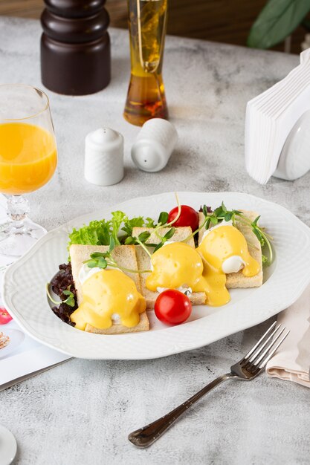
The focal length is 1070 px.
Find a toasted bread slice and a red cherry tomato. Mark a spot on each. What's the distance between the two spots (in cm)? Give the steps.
Toasted bread slice: pixel (123, 261), depth ≈ 105.6 cm
Red cherry tomato: pixel (172, 307), depth ≈ 99.5 cm
Difference in the image plane ≈ 6.3 cm
Depth difference = 105.6 - 99.5 = 6.1 cm
Distance = √(difference in the image plane² + depth difference²) = √(6.3² + 6.1²) = 8.8 cm
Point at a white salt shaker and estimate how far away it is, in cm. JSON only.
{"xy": [104, 157], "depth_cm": 122.5}
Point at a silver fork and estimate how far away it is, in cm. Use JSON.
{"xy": [236, 372], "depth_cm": 99.1}
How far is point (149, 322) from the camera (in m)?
1.012
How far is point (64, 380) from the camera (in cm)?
98.1
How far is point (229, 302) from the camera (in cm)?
104.4
